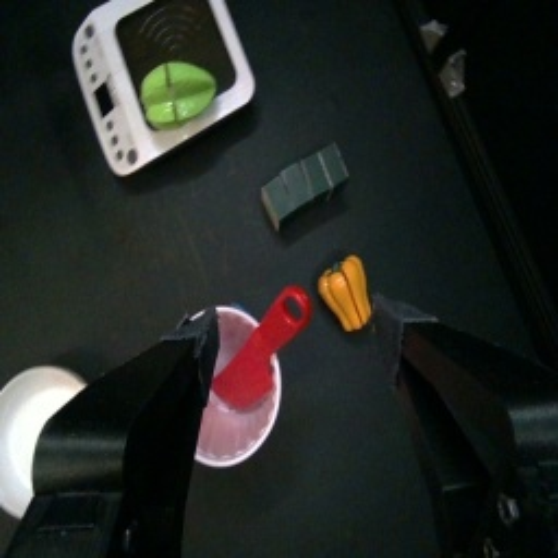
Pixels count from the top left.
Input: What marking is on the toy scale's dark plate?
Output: It has a set of pale curved lines, like nested arcs.
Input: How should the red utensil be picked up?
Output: Grasp it by the handle end with the hole, which sticks out over the rim, and lift it straight up.
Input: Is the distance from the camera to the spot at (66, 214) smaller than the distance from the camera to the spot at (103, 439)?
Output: no
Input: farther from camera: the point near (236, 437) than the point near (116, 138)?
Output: no
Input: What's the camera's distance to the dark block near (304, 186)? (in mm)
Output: 387
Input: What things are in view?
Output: Toy scale, green toy piece, dark green block, orange toy pepper, red utensil, pink bowl, white bowl, gripper fingers, clear plastic scraps
